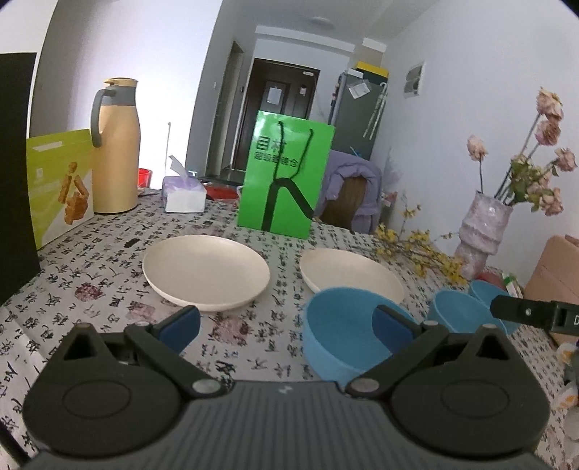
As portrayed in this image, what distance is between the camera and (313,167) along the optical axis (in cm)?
59.4

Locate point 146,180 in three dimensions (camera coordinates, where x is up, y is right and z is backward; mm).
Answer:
(680, -1566, -2688)

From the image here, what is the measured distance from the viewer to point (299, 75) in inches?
167.21

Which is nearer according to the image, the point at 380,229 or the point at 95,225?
the point at 95,225

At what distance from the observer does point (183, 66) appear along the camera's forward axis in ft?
7.428

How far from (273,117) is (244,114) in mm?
4567

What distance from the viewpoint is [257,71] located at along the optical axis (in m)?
4.231

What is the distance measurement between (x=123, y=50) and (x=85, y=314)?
3382 mm

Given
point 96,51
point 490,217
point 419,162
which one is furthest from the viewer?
point 96,51

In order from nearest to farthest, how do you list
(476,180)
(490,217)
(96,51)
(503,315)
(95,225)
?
(503,315), (95,225), (490,217), (476,180), (96,51)

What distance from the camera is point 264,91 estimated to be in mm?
4401

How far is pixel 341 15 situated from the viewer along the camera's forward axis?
262.1 cm

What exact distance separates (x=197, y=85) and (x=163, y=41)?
74.4 centimetres

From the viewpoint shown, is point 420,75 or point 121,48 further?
point 121,48

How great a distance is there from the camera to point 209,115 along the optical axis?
9.964 feet

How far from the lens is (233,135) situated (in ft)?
14.652

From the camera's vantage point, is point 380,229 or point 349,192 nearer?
point 380,229

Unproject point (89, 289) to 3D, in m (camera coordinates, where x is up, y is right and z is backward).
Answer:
(-0.071, -0.289, -0.315)

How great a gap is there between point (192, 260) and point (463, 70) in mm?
1913

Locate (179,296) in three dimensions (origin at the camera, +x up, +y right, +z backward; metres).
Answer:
(-0.080, -0.154, -0.362)

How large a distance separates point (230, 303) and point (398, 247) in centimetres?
51.5

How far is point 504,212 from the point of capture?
1.823 ft

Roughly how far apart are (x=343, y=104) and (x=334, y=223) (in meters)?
2.200
